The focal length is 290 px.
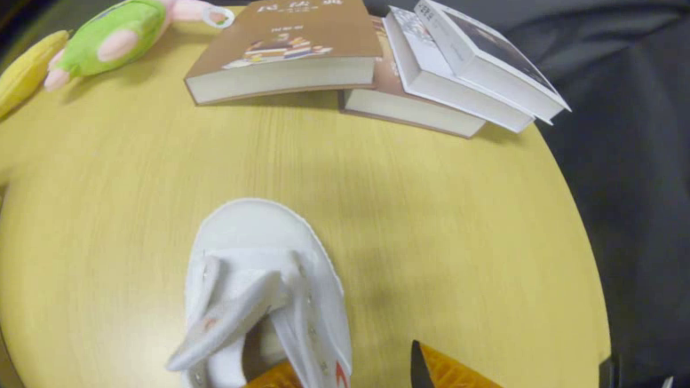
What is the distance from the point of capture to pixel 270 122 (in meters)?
0.26

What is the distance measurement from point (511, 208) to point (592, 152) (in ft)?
1.70

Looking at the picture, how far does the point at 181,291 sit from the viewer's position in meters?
0.17

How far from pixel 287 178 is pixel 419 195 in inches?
4.70

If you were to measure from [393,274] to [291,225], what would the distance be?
0.322 ft

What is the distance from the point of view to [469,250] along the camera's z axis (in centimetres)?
24.3

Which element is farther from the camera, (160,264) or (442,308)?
(442,308)

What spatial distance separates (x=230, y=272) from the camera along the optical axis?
133 mm

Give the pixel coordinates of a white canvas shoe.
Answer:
(264, 280)

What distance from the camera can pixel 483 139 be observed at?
0.35 m

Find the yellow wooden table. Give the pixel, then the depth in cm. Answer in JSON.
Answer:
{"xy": [450, 244], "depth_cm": 24.2}

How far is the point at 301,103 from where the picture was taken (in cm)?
28.2

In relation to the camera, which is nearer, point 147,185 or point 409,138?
point 147,185

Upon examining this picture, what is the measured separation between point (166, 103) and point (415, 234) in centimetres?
28.2

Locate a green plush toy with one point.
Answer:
(117,35)

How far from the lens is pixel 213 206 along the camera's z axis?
0.20 m

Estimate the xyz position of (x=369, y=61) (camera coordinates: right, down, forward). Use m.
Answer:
(0.017, -0.134, 0.231)

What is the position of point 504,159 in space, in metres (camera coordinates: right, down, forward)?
(0.204, -0.059, 0.338)

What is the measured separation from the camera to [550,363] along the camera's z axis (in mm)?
197

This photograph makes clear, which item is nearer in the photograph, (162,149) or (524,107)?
(162,149)
